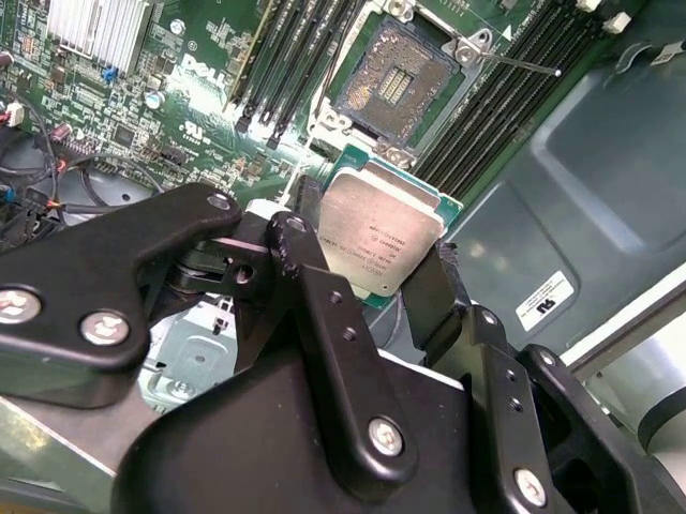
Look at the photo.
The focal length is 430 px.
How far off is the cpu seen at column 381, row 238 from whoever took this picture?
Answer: 14.6 centimeters from the camera.
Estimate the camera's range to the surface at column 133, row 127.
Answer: The surface at column 133, row 127 sits about 26.6 centimeters away.
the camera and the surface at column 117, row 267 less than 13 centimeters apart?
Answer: Yes.
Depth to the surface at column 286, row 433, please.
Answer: 6.3 centimeters or so.
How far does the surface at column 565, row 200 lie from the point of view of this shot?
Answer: I'd say 21.7 centimeters.
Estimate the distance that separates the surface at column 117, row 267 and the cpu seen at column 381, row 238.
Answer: Around 9.1 centimeters.
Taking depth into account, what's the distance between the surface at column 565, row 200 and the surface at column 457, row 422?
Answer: Straight line: 17.4 centimeters.
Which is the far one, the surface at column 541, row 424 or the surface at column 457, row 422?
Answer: The farther one is the surface at column 541, row 424.
